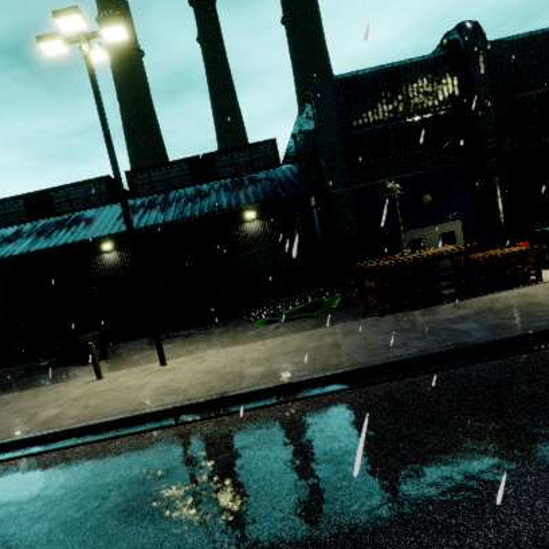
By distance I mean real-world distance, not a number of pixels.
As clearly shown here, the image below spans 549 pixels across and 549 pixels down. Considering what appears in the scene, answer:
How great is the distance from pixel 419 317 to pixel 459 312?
106 cm

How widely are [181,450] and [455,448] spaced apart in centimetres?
423

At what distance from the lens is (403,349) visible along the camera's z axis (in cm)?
957

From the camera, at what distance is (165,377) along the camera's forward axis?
11345 millimetres

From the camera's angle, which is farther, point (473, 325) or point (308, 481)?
point (473, 325)

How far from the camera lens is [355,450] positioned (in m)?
5.84

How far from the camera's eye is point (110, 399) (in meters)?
10.2

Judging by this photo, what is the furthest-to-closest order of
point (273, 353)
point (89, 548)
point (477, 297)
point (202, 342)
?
point (202, 342) > point (477, 297) > point (273, 353) > point (89, 548)

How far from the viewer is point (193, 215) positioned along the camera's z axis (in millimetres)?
22145

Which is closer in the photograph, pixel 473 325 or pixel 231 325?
pixel 473 325

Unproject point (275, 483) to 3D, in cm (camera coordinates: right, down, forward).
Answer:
(1, 273, 531)

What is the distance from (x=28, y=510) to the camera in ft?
18.9

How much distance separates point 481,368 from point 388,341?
260cm

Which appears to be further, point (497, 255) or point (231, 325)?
point (231, 325)

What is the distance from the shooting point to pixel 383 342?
10.5 m

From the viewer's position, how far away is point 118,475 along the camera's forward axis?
637cm

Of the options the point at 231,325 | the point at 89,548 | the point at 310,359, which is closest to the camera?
the point at 89,548

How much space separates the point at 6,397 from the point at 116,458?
827 centimetres

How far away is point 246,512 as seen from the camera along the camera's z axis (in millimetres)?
4790

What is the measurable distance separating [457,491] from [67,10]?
1357cm

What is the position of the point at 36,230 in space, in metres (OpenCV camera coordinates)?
(-14.32, -2.54, 25.40)

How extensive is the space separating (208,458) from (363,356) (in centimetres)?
454

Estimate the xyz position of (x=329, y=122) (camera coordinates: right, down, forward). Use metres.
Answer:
(2.47, -6.86, 20.97)
